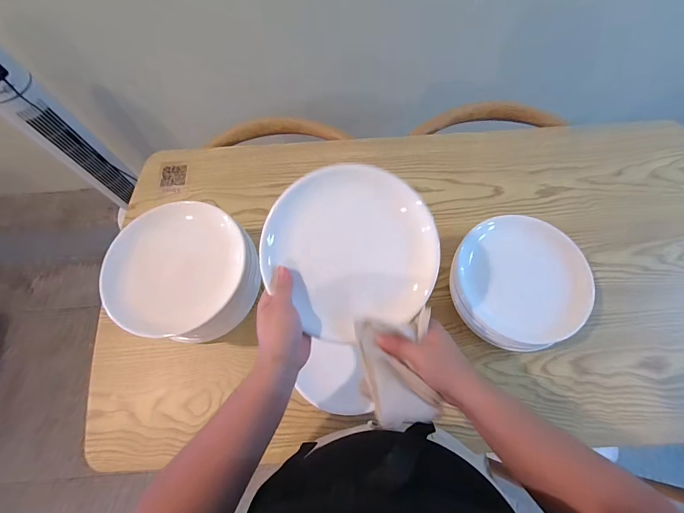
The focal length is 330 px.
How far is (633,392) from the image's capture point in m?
0.509

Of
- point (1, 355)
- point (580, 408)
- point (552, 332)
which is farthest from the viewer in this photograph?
point (1, 355)

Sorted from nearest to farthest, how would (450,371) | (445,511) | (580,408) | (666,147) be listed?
1. (450,371)
2. (445,511)
3. (580,408)
4. (666,147)

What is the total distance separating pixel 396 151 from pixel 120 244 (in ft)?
1.725

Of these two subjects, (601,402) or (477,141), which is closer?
(601,402)

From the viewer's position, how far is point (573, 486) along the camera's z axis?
10.73 inches

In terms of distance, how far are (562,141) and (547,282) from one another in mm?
385

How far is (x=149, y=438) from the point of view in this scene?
1.663 ft

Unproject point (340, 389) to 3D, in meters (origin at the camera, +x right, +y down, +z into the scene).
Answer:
(-0.002, 0.196, 0.482)

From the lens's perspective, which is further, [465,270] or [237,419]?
[465,270]

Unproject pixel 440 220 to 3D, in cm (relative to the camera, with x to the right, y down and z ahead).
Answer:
(18.5, -6.8, 61.8)

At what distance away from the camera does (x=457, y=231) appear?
60.5 centimetres

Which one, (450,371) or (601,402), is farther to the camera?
(601,402)

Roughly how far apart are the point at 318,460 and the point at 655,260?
2.145ft

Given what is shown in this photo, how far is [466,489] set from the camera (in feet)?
1.323

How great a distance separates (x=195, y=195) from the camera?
0.656 metres

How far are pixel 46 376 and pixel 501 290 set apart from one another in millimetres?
1638

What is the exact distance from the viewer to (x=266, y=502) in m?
0.380

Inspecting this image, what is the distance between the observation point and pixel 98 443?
1.652ft

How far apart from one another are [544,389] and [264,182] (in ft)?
2.056

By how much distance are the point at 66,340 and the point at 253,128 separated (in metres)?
1.261

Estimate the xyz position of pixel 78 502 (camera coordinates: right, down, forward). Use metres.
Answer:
(-0.855, 0.799, 1.064)

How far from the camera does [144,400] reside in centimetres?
53.4
